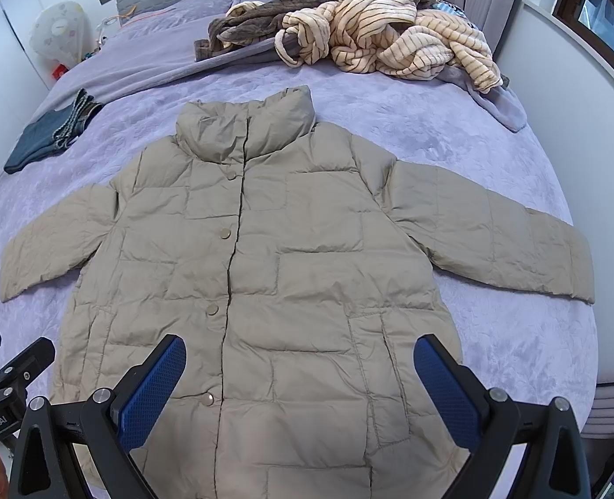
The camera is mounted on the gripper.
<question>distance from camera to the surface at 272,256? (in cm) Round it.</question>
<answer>32 cm</answer>
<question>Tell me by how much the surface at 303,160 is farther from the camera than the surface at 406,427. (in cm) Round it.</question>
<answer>15 cm</answer>
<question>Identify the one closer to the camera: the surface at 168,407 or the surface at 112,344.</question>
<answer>the surface at 168,407</answer>
